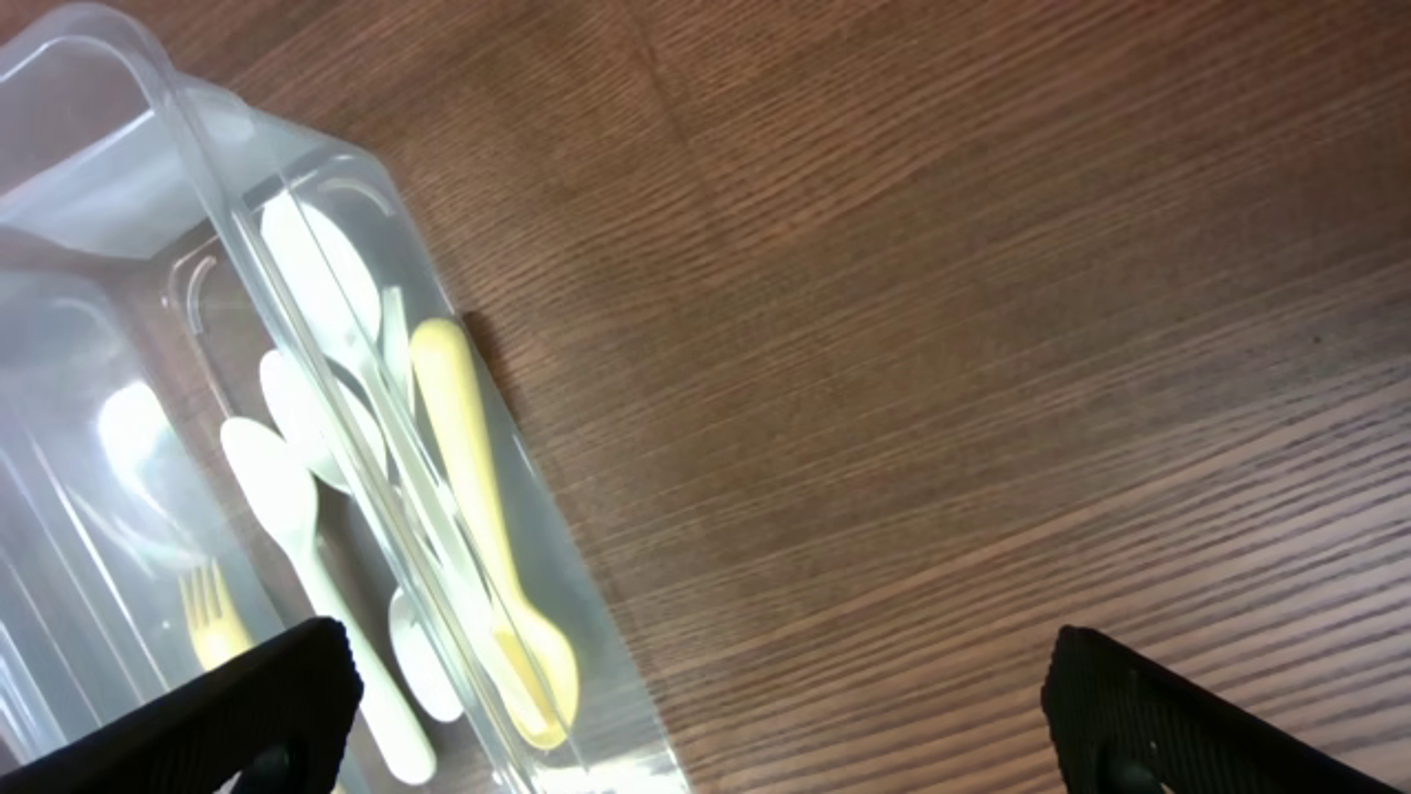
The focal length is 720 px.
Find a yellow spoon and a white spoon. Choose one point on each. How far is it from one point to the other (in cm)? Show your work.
Yellow spoon: at (444, 367), depth ~ 24.7 cm
White spoon: at (276, 484), depth ~ 26.6 cm
Difference in the image plane ~ 8.2 cm
Depth difference = 26.6 - 24.7 = 1.9 cm
Distance = sqrt(difference in the image plane**2 + depth difference**2) = sqrt(8.2**2 + 1.9**2) = 8.4 cm
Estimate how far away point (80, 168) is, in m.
0.207
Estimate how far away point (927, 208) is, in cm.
22.6
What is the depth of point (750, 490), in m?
0.249
